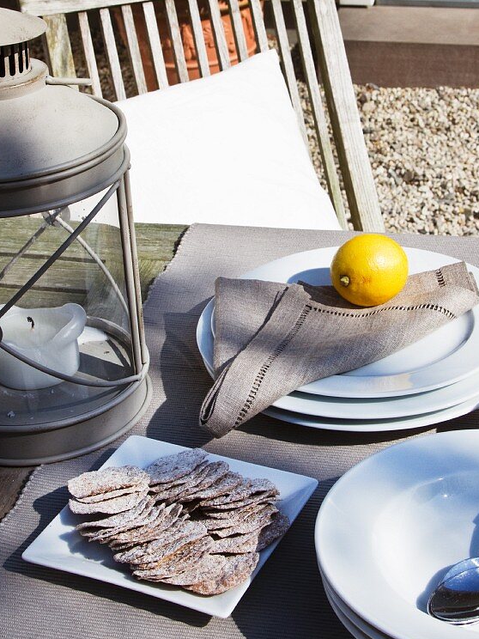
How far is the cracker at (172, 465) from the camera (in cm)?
82.0
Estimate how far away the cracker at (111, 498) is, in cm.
78.6
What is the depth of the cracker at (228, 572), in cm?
72.9
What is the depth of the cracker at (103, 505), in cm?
77.7
